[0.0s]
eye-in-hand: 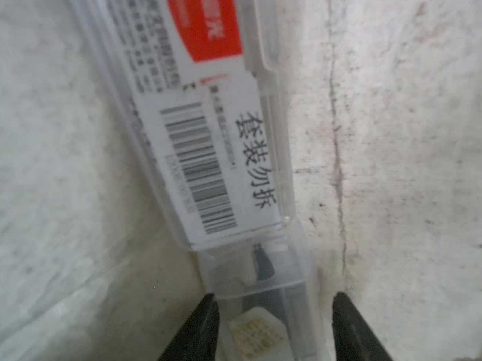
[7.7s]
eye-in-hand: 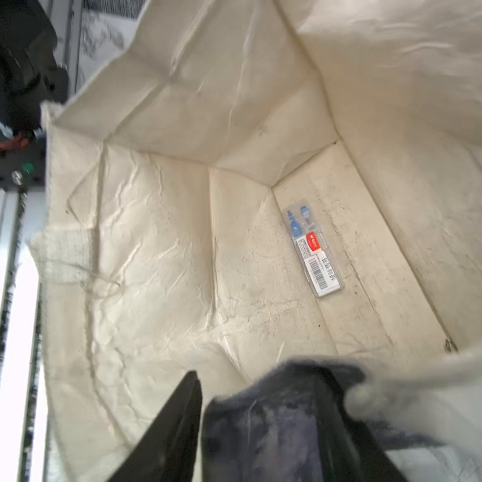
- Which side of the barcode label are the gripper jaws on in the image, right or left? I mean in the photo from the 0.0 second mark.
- right
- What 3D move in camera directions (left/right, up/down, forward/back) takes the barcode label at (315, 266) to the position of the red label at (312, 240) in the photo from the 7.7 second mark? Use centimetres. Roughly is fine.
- left: 0 centimetres, up: 3 centimetres, forward: 1 centimetre
